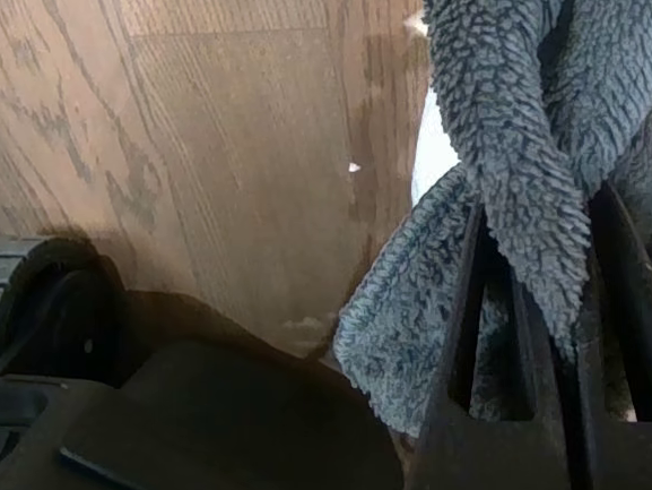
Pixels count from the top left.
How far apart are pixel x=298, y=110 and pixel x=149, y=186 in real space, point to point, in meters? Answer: 0.127 m
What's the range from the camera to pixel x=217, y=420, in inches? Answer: 21.0 in
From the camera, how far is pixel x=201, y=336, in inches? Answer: 24.3 in
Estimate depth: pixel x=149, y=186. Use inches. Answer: 21.8 in
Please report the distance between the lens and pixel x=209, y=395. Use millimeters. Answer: 554 mm
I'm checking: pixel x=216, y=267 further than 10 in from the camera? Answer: yes
